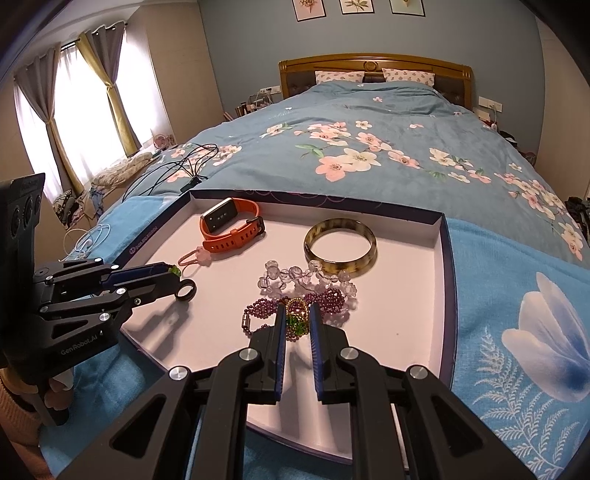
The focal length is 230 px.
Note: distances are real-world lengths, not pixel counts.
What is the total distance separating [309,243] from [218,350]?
11.5 cm

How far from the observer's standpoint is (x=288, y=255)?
0.641 feet

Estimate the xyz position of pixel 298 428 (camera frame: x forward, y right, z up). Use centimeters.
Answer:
(9.9, 0.1, -9.5)

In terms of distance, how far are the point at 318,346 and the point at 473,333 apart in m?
0.118

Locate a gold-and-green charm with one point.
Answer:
[297,313]

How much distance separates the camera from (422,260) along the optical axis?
0.551ft

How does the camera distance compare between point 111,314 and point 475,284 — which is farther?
point 475,284

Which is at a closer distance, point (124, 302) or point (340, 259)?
point (124, 302)

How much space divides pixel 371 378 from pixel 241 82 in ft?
9.425

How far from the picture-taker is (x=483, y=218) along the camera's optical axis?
29.8 cm

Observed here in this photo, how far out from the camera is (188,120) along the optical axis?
197.1 cm

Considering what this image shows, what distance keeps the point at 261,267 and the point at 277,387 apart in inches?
5.07

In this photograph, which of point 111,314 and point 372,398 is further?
point 111,314

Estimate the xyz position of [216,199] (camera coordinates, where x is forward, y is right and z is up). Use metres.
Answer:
(0.261, -0.098, 0.068)

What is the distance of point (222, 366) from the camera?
0.231 ft

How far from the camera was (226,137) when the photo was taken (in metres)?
0.930

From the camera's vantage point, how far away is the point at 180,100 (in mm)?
1772

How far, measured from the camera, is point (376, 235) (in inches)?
7.66
